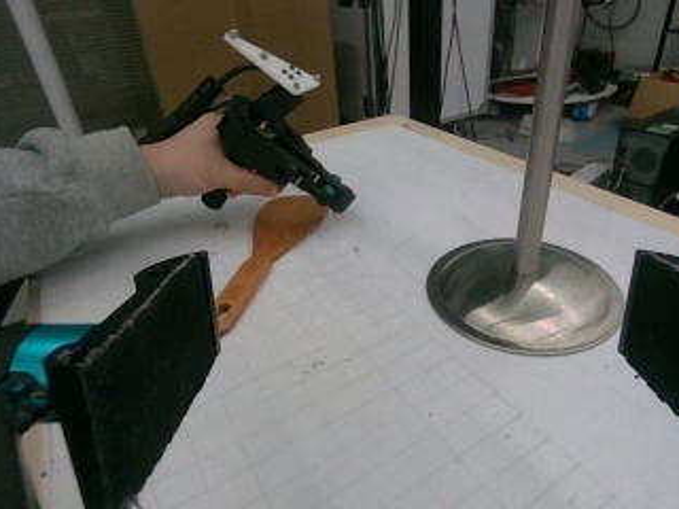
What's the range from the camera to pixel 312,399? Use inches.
11.2 in.

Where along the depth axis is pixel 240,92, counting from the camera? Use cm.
190.7 cm.

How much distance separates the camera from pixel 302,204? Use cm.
51.1 cm.

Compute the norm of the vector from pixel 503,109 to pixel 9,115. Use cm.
276.1 cm.

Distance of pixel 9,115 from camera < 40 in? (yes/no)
No.

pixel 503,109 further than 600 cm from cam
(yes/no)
No.

